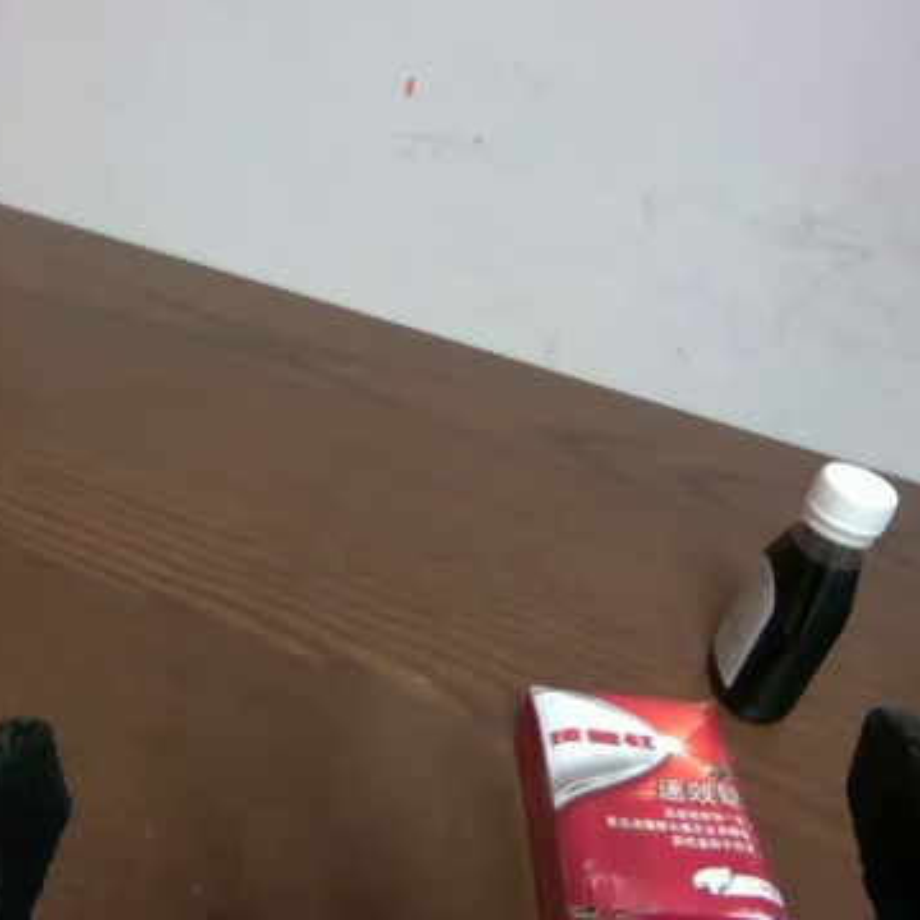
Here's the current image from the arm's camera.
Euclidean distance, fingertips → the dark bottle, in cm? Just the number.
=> 27.3
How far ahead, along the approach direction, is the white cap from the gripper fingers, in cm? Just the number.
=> 20.0
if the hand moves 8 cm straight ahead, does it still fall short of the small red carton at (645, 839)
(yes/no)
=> Yes
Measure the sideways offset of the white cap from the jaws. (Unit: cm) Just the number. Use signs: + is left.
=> -15.3
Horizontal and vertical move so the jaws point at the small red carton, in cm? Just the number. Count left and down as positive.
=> -6.3, +13.9
